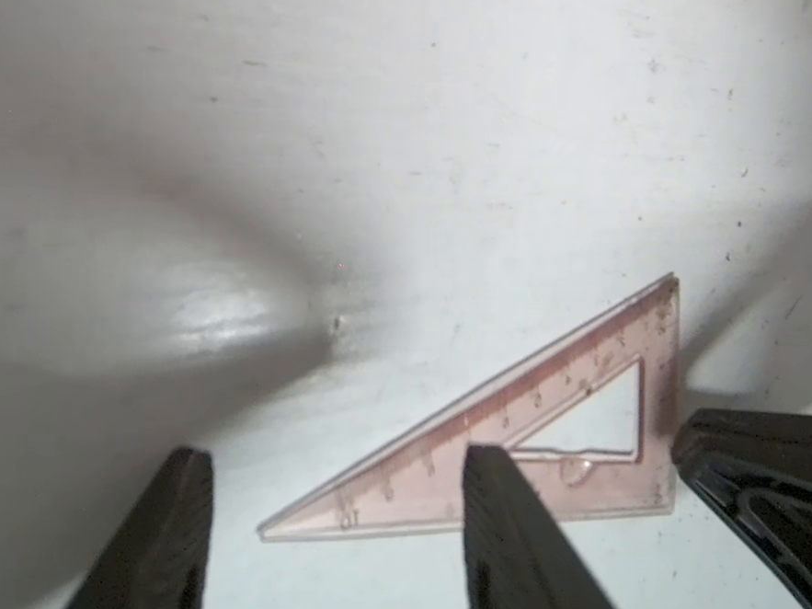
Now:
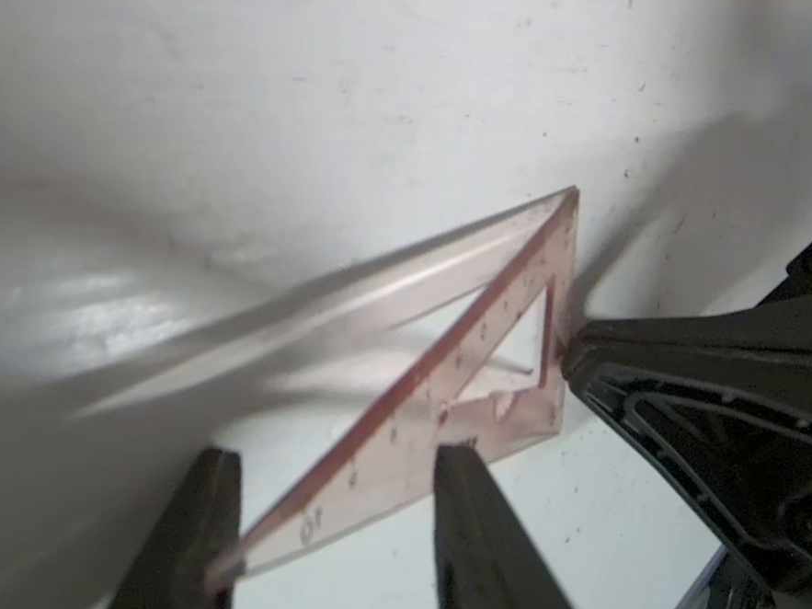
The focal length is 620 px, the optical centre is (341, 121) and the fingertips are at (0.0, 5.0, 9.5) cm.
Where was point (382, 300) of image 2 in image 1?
[479, 362]
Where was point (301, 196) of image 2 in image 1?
[414, 270]
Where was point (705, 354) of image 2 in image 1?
out of view
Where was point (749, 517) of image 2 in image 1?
out of view
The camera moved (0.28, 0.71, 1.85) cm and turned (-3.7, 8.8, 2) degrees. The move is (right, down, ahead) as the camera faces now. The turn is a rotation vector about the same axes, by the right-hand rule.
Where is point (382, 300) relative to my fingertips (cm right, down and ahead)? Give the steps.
Same point in image 1: (479, 362)
Lens distortion: small, but non-square pixels can throw off triangulation
Estimated depth ~ 11.5 cm
Right of the camera ~ 0.8 cm
Down from the camera ~ 3.1 cm
Offset = (right, down, depth) - fingertips = (0.8, 3.1, 11.5) - (0.0, 5.0, 9.5) = (0.8, -1.9, 2.0) cm
Between the fingers? no
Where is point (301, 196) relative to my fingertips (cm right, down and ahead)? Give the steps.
Same point in image 1: (414, 270)
Lens distortion: small, but non-square pixels can throw off triangulation
Estimated depth ~ 9.6 cm
Right of the camera = (x - centre x) * depth / focal length = (301 - 341) * 9.6 / 620 = -0.6 cm
Down from the camera = (y - centre y) * depth / focal length = (196 - 121) * 9.6 / 620 = 1.2 cm
Offset = (right, down, depth) - fingertips = (-0.6, 1.2, 9.6) - (0.0, 5.0, 9.5) = (-0.6, -3.8, 0.1) cm
Between the fingers? no
